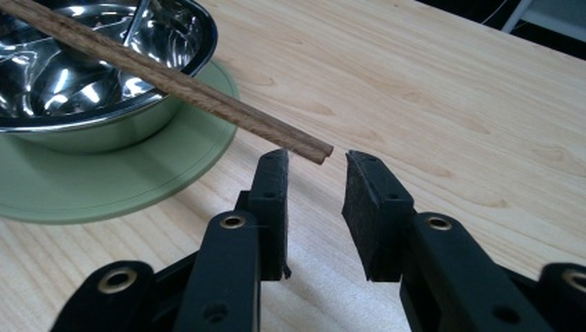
Which one is closer to the lens, the spot at pixel (188, 181) or the spot at pixel (577, 93), in this image?
Answer:
The spot at pixel (188, 181)
How far is the spot at pixel (143, 165) from me, looking through this camera?
Answer:
16.1 cm
Which lies at a shorter distance from the camera: the spot at pixel (505, 43) or the spot at pixel (20, 67)?
Answer:
The spot at pixel (20, 67)
